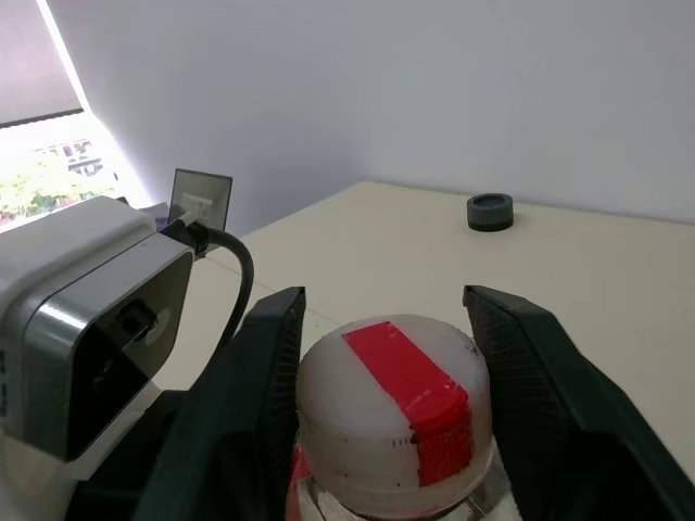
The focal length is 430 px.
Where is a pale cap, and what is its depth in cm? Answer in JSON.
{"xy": [391, 406], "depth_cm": 7.3}
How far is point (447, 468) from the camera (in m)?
0.074
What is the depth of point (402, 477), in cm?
7.3
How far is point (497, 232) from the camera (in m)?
0.584
